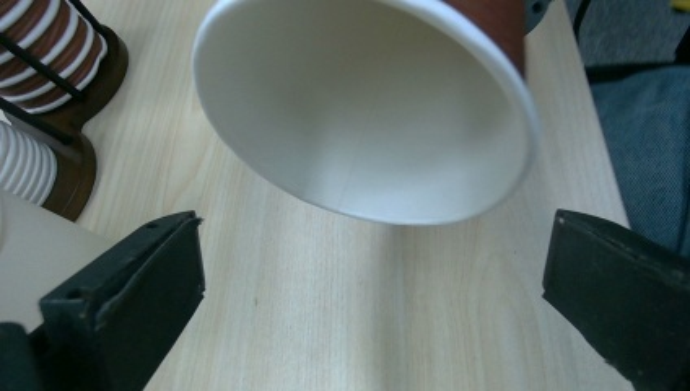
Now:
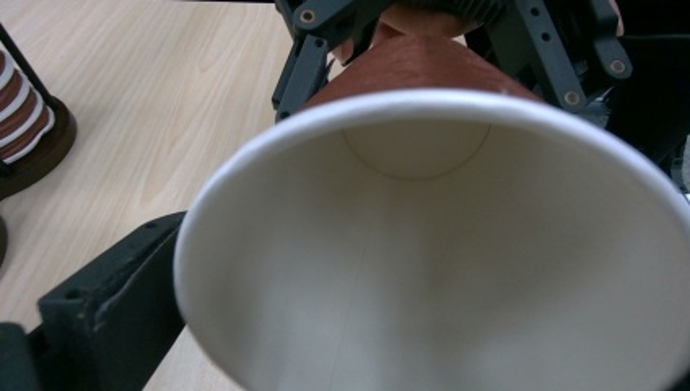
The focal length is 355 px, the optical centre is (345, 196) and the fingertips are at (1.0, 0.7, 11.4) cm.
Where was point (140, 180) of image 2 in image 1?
[188, 90]
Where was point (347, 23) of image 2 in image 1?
out of view
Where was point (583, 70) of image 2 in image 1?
out of view
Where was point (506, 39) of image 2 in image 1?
out of view
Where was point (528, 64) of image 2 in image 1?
out of view
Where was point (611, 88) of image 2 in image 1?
out of view
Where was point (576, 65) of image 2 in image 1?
out of view
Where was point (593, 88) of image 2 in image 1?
out of view
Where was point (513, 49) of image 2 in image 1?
out of view
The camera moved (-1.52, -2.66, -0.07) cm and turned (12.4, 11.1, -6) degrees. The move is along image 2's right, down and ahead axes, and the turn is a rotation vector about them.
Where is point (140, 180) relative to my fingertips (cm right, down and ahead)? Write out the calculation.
Match in image 1: (188, 90)
Lens distortion: small
With the camera's turn undone = (188, 90) rotated by (-12.4, -11.1, 6) degrees = (116, 143)
Parallax in y = 143 − 180 = -37 px
Pixels from centre = 143 − 196 = -53 px
Depth = (focal length × move down − pixels from centre × move ahead) ÷ parallax = (355 × (-2.66) − (-53) × (-0.07)) ÷ (-37) = (-944.3 − 3.71) ÷ (-37) = -948.01 ÷ (-37) = 25.6 cm
Right of the camera = (x − centre x) × depth ÷ focal length = (140 − 345) × 25.6 ÷ 355 = -14.8 cm
Down from the camera = (y − centre y) × depth ÷ focal length = (180 − 196) × 25.6 ÷ 355 = -1.2 cm
From the fingertips = (right, down, depth) − fingertips = (-14.8, -1.2, 25.6) − (1.0, 0.7, 11.4) = (-15.8, -1.9, 14.2) cm
Between the fingers? no
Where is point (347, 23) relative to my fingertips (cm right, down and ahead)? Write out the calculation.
Match in image 1: out of view, so can't triangulate
Estimated depth ≈ 12.5 cm
Right of the camera = (x − centre x) × depth ÷ focal length = (347 − 345) × 12.5 ÷ 355 = 0.1 cm
Down from the camera = (y − centre y) × depth ÷ focal length = (23 − 196) × 12.5 ÷ 355 = -6.1 cm
From the fingertips = (right, down, depth) − fingertips = (0.1, -6.1, 12.5) − (1.0, 0.7, 11.4) = (-0.9, -6.8, 1.1) cm
Between the fingers? no
